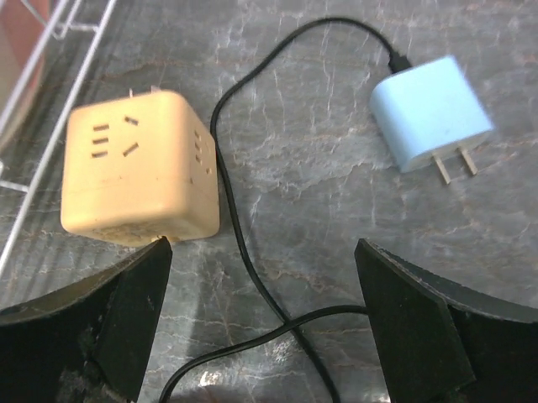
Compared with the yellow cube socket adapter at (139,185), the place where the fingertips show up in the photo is lower.
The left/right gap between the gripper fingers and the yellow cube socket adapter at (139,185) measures 4.9 cm to the left.
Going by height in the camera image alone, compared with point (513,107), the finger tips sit lower.
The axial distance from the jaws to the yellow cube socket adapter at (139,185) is 0.9 cm.
